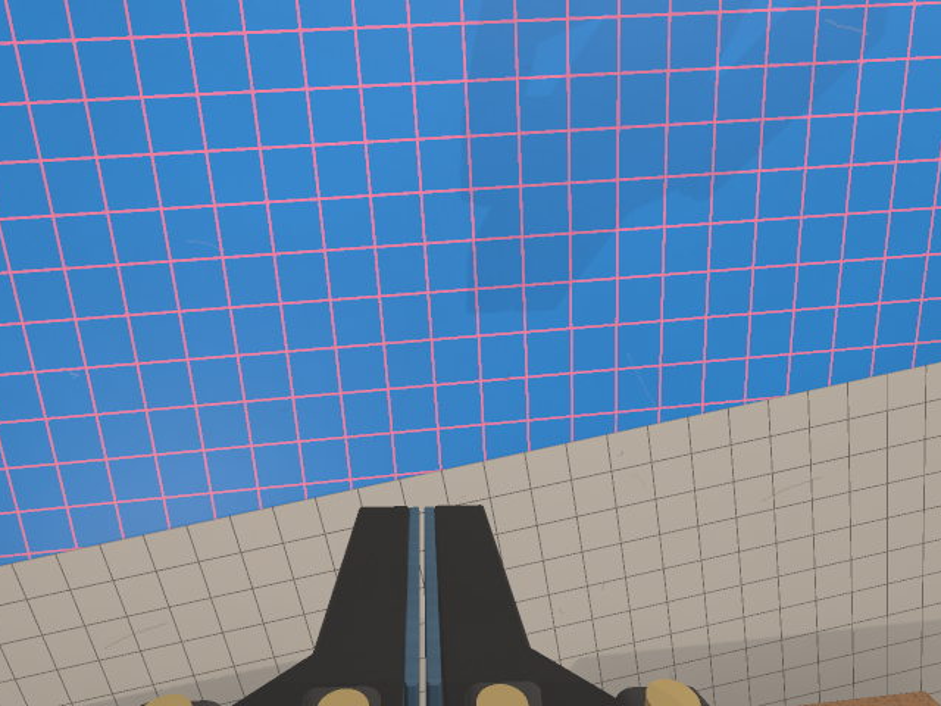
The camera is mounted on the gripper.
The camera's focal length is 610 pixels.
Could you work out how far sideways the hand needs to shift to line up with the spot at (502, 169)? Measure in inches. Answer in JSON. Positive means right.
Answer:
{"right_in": 0.7}
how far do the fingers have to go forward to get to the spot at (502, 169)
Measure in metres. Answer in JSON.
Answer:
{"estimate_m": 0.052}
